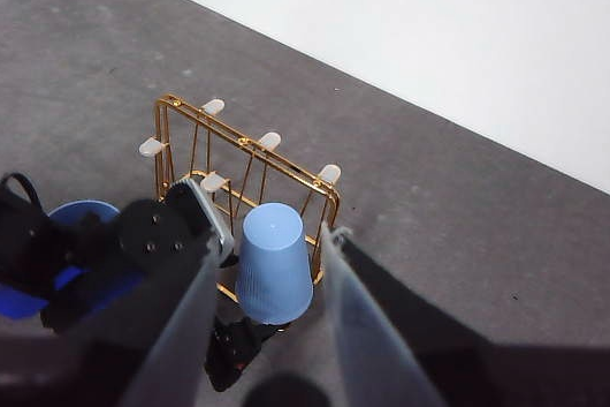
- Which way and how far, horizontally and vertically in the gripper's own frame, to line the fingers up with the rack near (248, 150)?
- left by 3.3 cm; down by 13.5 cm
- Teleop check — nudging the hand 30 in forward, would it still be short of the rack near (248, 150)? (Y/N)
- N
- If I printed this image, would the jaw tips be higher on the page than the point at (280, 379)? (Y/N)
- Y
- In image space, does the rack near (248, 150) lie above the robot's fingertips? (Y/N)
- Y
